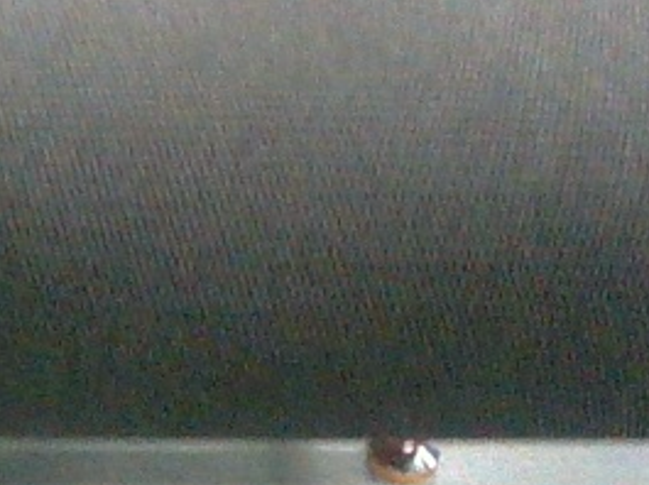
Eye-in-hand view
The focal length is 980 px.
Q1. what is distance of the spot at <253, 99> to the camera
Measure in cm. Number only.
A1. 18.7

Q2. Depth reading at the spot at <358, 390>? Measure in cm. Number only.
A2. 19.9

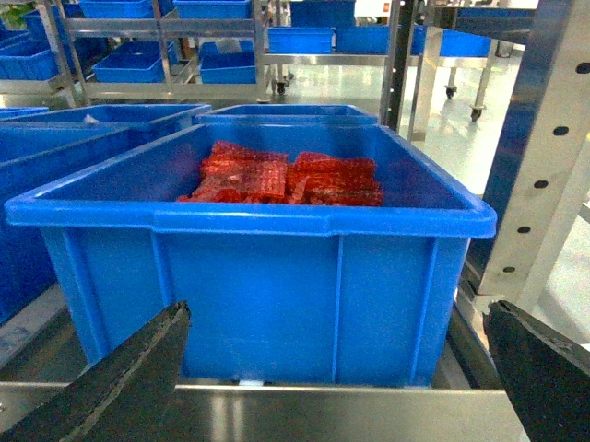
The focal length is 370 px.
Q3. what is distance of the spot at <222, 254> to the camera
Measure in cm. Number only.
A3. 26.9

Q4. Depth reading at the spot at <433, 292>? Measure in cm. Number only.
A4. 27.8

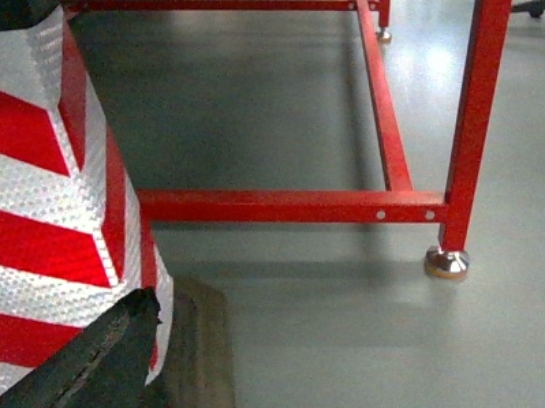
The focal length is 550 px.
Q5. what is distance of the spot at <52, 254> to the camera
Measure in cm. Number only.
A5. 58.0

Q6. Depth reading at the spot at <96, 135>? Measure in cm. Number only.
A6. 58.5

